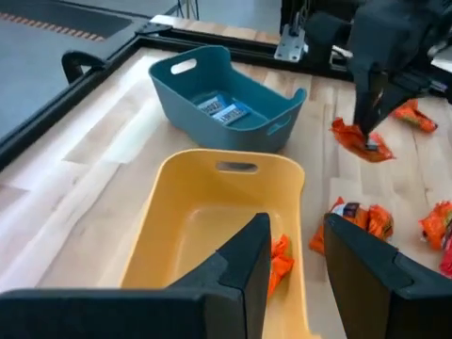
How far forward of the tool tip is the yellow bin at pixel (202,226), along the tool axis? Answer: 20.2 cm along the approach axis.
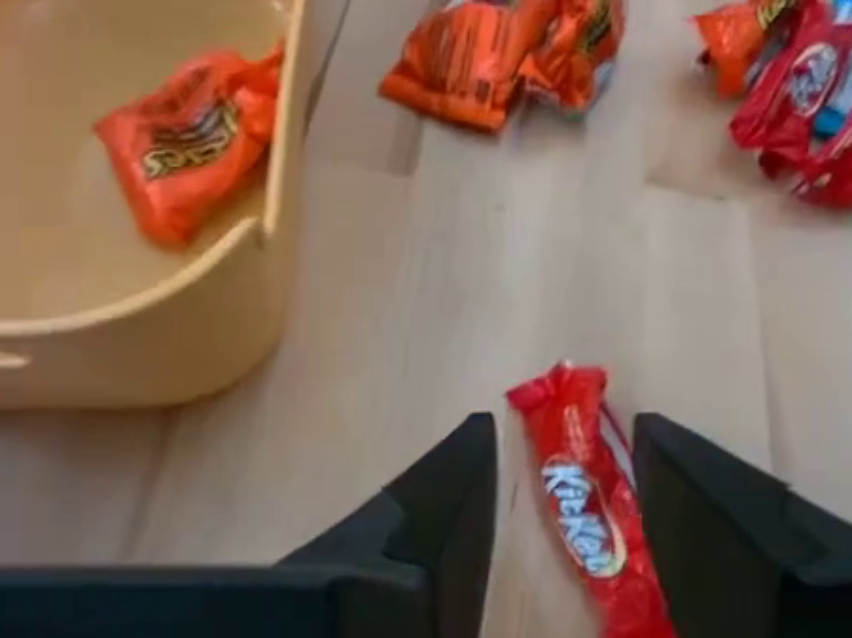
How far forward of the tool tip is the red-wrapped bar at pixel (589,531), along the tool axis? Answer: 4.0 cm along the approach axis.
